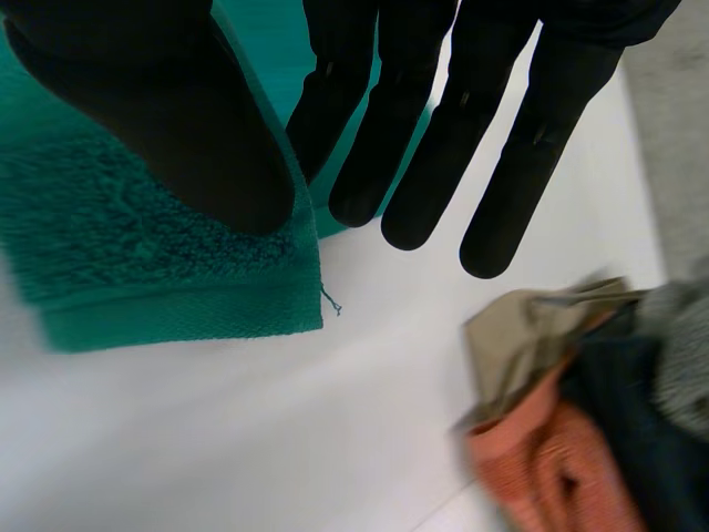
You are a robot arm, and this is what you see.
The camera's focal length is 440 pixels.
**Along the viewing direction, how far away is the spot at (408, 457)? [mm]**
273 millimetres

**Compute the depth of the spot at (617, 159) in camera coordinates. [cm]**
51.4 centimetres

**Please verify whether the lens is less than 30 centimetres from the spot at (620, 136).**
no

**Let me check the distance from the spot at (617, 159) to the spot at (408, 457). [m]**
0.443 metres

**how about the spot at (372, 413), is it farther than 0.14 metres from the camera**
yes

